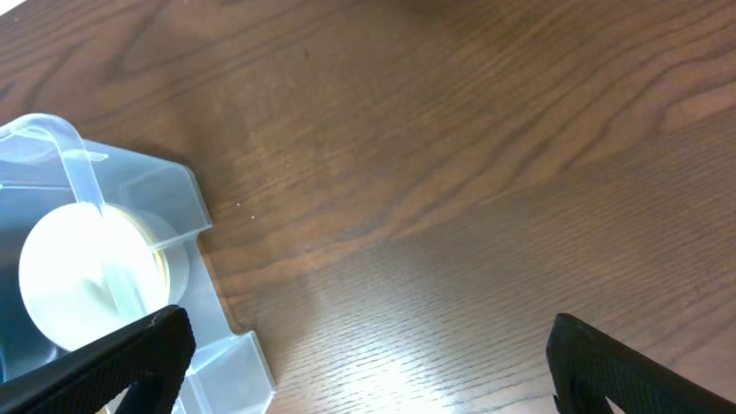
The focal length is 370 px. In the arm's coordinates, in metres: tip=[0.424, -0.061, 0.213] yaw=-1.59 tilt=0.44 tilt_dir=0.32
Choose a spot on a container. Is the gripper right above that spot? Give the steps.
Container: pixel (136, 183)
Spot straight below the gripper: (406, 242)
Offset right in the image ≈ -0.212 m
Offset up in the image ≈ 0.048 m
Image right, in the arm's axes = (cos(yaw), sin(yaw)) = (cos(-1.59), sin(-1.59)) = (-0.019, -1.000)
Image up, in the arm's axes = (-sin(yaw), cos(yaw)) = (1.000, -0.019)
Move = offset right · image right + offset up · image up = -0.212 · (-0.019, -1.000) + 0.048 · (1.000, -0.019) = (0.052, 0.211) m
Goal = tip + move = (0.424, -0.061) + (0.052, 0.211) = (0.476, 0.150) m
Distance to move = √(0.052² + 0.211²) = 0.217 m
Lined up (within 0.02 m)? 0.217 ≥ 0.02, so no
